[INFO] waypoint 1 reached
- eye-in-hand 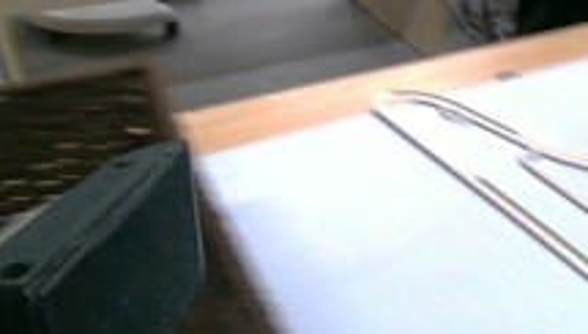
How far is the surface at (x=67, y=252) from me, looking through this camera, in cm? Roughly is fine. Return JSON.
{"result_cm": 7}
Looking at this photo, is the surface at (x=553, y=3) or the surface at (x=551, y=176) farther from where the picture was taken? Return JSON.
{"result": "surface at (x=553, y=3)"}
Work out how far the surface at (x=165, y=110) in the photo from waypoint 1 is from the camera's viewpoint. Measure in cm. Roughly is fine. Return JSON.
{"result_cm": 31}
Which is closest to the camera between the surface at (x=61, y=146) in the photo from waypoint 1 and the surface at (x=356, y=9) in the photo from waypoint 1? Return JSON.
{"result": "surface at (x=61, y=146) in the photo from waypoint 1"}
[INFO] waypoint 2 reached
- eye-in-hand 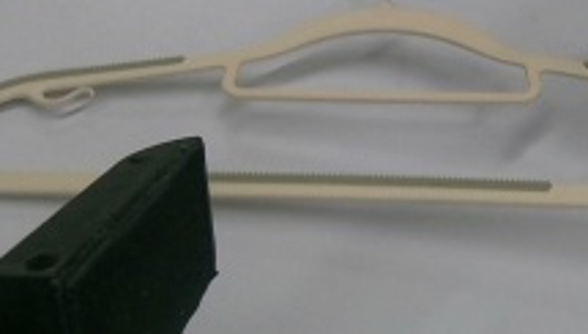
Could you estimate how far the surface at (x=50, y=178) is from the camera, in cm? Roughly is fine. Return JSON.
{"result_cm": 28}
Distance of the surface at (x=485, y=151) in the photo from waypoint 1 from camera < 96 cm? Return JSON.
{"result": true}
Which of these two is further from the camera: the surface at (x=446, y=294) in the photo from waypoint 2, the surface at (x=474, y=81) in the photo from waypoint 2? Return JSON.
{"result": "surface at (x=474, y=81) in the photo from waypoint 2"}
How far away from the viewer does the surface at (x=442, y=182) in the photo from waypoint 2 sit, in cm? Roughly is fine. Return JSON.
{"result_cm": 27}
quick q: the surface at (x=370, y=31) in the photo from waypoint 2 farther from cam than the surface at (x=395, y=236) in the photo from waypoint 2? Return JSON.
{"result": true}
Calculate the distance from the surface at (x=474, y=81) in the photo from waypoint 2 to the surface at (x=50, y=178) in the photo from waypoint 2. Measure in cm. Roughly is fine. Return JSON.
{"result_cm": 21}
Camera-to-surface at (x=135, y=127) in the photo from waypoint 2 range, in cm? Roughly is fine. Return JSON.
{"result_cm": 30}
